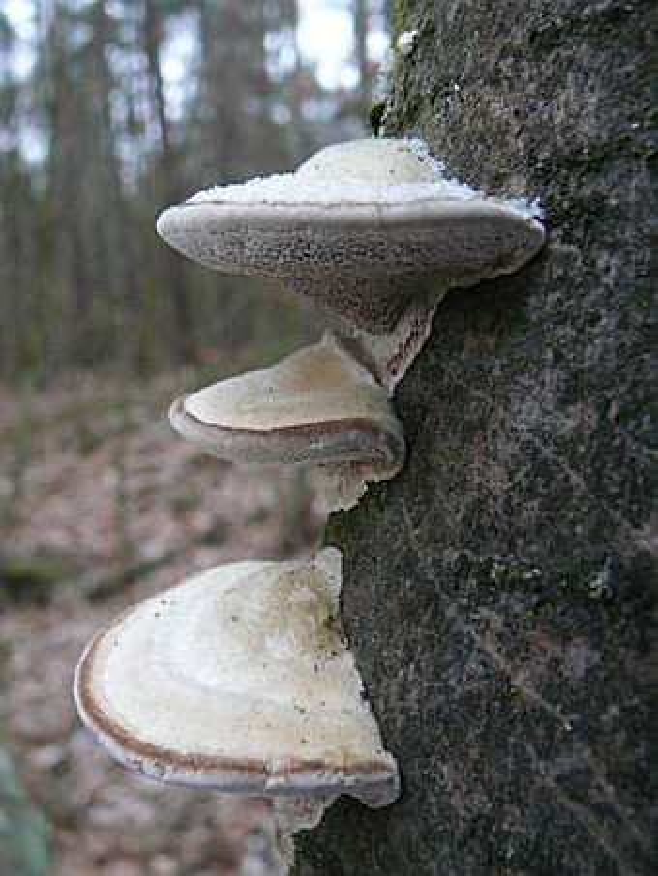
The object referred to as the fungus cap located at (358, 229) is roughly 0.100 metres long.
